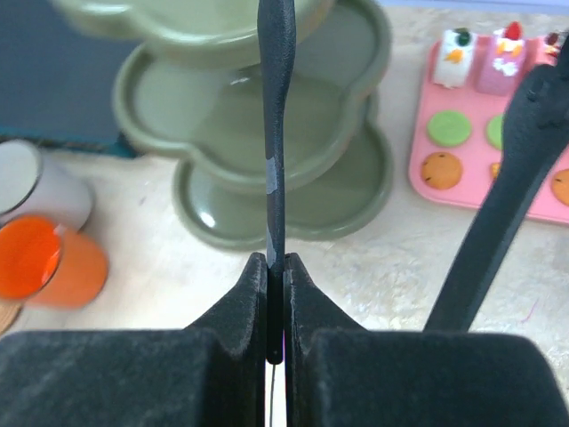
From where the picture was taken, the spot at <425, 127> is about 44.0 centimeters away.
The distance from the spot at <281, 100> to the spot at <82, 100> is 45.8 centimeters.
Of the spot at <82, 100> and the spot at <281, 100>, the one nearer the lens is the spot at <281, 100>.
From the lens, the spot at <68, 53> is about 51.3 centimeters away.
